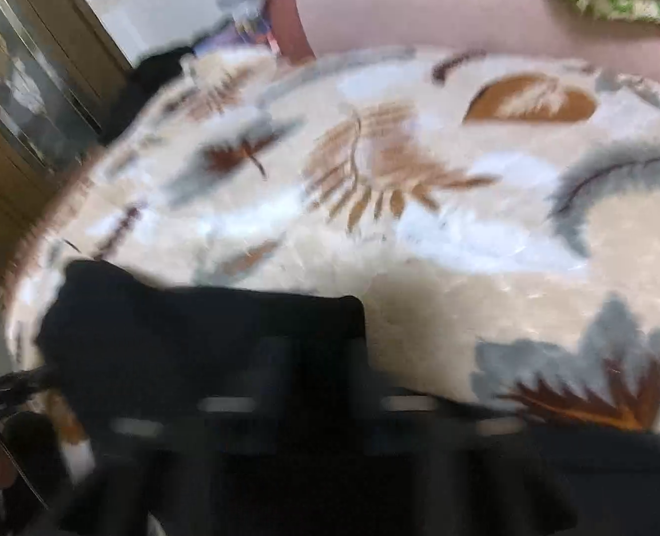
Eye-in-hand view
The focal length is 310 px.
**Looking from the camera, how much further away is point <173, 223> than point <384, 342>?**
11.6 cm

**How far is the black cloth located at <189, 338> to point <552, 315>?**
20.0 cm

**how far point <343, 272> from point <510, 413>**
12.2 cm

**Find which of point <577, 260> and point <510, 413> lies farther from the camera.**
point <577, 260>

**What's the z-distance of point <552, 315> from the camera?**
12.8 cm

**Give me the range from the camera to the black cloth located at <189, 338>.**
15.8 cm

